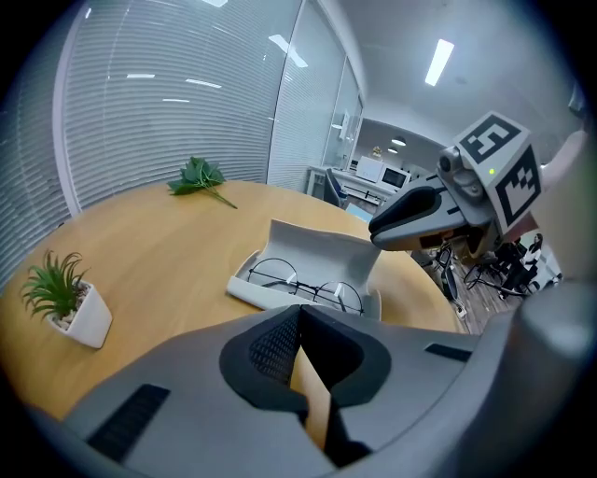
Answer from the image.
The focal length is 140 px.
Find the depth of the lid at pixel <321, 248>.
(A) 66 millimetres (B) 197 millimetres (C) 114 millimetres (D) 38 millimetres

(B) 197 millimetres

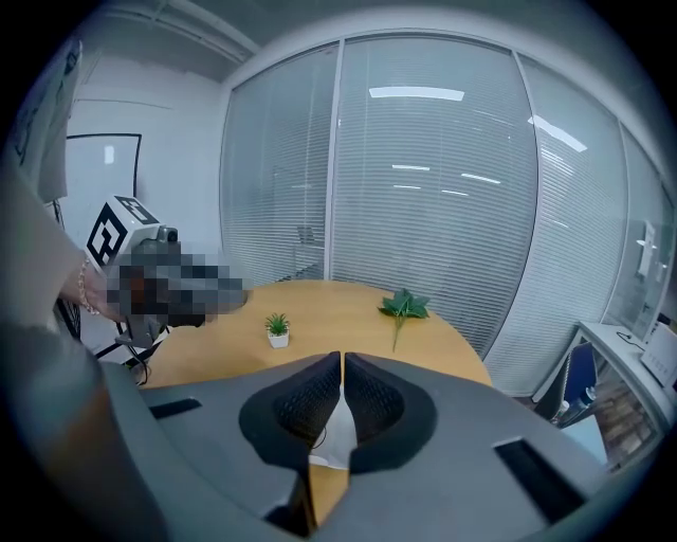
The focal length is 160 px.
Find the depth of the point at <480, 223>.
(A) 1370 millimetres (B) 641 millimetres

(B) 641 millimetres

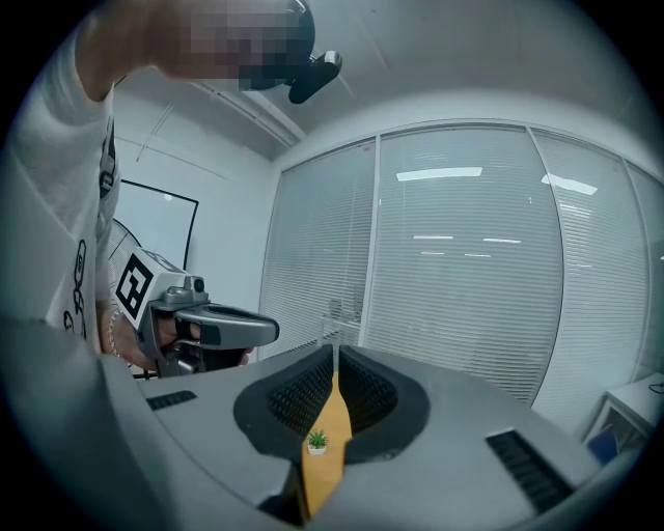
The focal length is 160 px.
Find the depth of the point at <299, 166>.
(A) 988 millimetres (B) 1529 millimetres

(B) 1529 millimetres

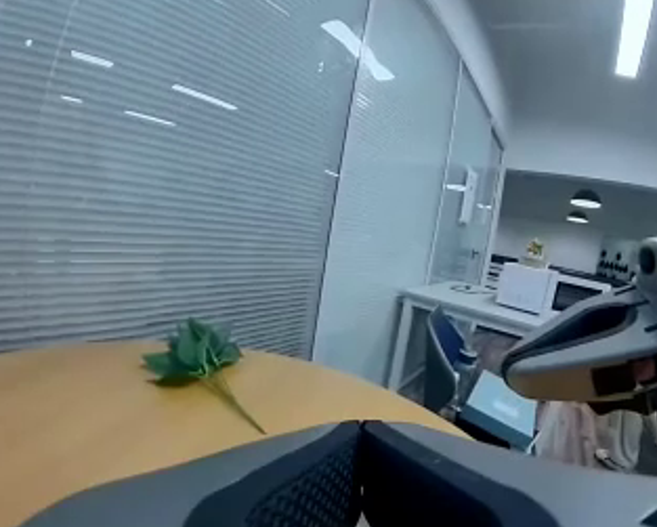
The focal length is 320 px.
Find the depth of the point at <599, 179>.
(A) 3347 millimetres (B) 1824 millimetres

(A) 3347 millimetres

